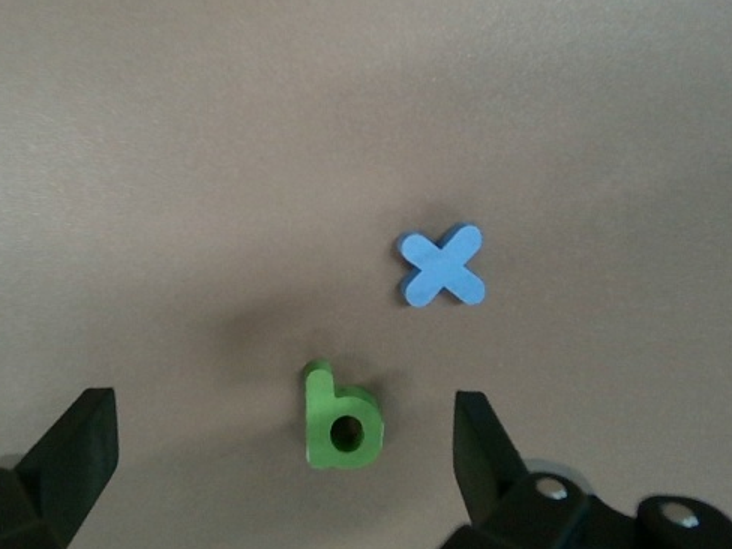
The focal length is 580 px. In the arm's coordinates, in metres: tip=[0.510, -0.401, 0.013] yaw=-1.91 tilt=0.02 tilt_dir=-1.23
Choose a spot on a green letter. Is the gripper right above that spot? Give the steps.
Green letter: at (342, 414)
Going straight down, the gripper lands at: (287, 397)
Offset right in the image ~ 0.017 m
Offset up in the image ~ -0.003 m
Image right, in the arm's axes = (cos(yaw), sin(yaw)) = (cos(-1.91), sin(-1.91)) = (-0.333, -0.943)
Image up, in the arm's axes = (-sin(yaw), cos(yaw)) = (0.943, -0.333)
Move = offset right * image right + offset up * image up = 0.017 * (-0.333, -0.943) + (-0.003) * (0.943, -0.333) = (-0.008, -0.015) m
Goal = tip + move = (0.510, -0.401) + (-0.008, -0.015) = (0.502, -0.416) m
Length of the move = sqrt((-0.008)**2 + (-0.015)**2) = 0.017 m
Lined up (within 0.02 m)? 0.017 < 0.02, so yes
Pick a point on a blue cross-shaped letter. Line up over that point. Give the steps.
Blue cross-shaped letter: at (444, 267)
Going straight down, the gripper lands at: (287, 397)
Offset right in the image ~ 0.049 m
Offset up in the image ~ 0.042 m
Image right, in the arm's axes = (cos(yaw), sin(yaw)) = (cos(-1.91), sin(-1.91)) = (-0.333, -0.943)
Image up, in the arm's axes = (-sin(yaw), cos(yaw)) = (0.943, -0.333)
Move = offset right * image right + offset up * image up = 0.049 * (-0.333, -0.943) + 0.042 * (0.943, -0.333) = (0.023, -0.060) m
Goal = tip + move = (0.510, -0.401) + (0.023, -0.060) = (0.533, -0.461) m
Length of the move = sqrt(0.023**2 + (-0.060)**2) = 0.064 m
Lined up already (within 0.02 m)? 0.064 >= 0.02, so no
